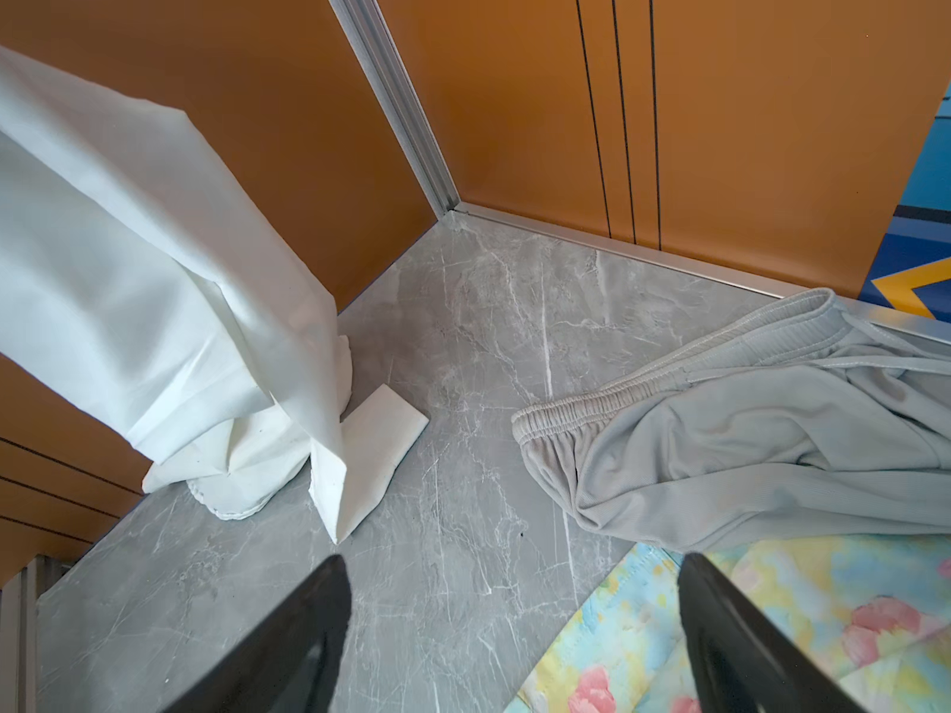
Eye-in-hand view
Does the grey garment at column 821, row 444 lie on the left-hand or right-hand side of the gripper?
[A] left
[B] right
B
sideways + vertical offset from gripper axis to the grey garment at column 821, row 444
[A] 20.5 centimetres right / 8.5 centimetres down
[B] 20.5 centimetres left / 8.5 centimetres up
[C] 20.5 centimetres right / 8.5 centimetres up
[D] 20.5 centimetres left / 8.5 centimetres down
A
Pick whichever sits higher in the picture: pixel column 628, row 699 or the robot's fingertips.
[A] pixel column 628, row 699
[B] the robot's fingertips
B
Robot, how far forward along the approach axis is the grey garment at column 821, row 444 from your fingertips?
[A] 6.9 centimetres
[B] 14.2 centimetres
B
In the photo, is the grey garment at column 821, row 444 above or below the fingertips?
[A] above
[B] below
A
